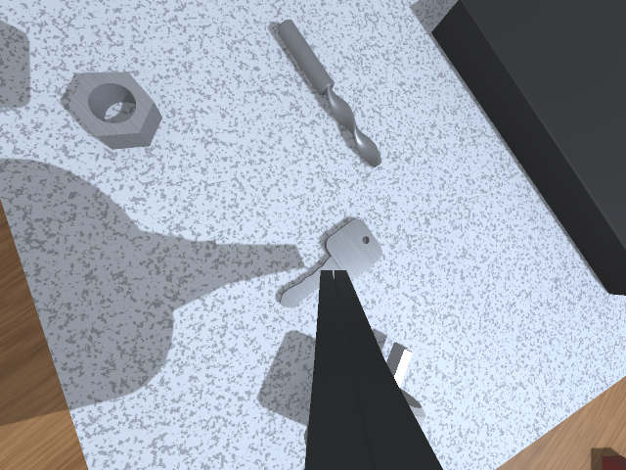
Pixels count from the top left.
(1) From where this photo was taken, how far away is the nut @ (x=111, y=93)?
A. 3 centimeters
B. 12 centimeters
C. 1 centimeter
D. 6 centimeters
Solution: B
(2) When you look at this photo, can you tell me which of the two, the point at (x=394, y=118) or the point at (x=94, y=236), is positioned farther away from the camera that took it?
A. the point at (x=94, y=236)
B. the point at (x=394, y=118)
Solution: B
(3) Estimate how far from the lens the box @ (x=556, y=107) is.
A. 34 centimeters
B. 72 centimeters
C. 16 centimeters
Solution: C
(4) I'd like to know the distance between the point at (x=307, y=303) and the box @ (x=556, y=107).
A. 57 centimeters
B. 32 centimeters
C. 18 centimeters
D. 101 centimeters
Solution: C
